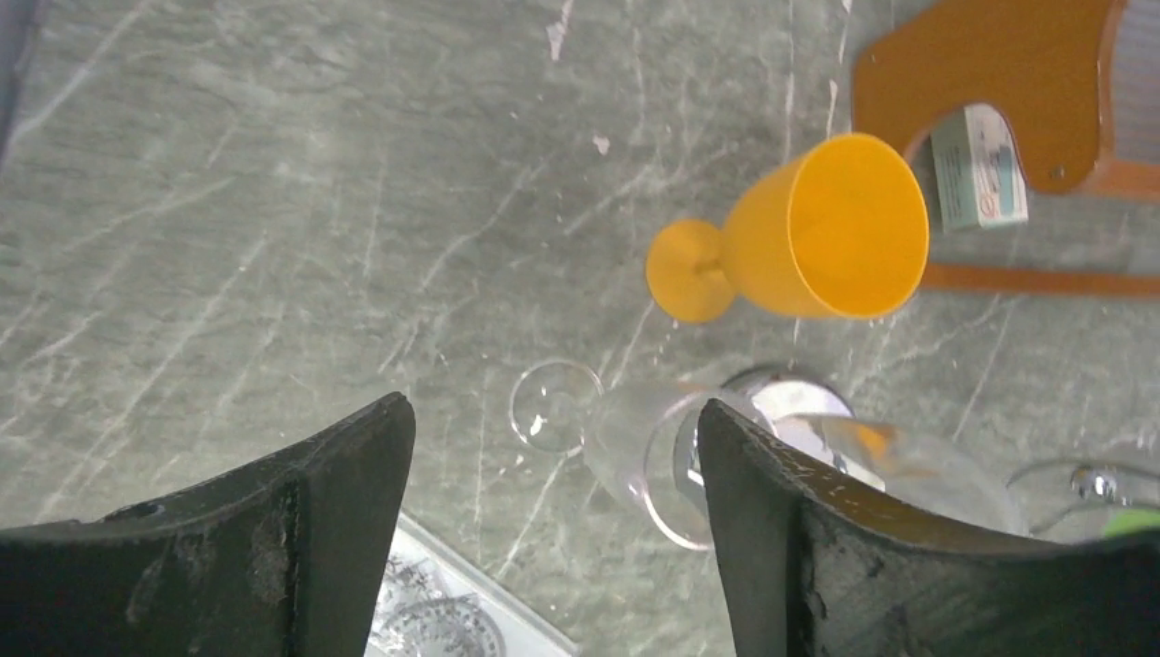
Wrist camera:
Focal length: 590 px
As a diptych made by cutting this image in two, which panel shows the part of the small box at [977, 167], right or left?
right
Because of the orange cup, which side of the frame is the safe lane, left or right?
left
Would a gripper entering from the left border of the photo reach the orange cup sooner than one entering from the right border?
no
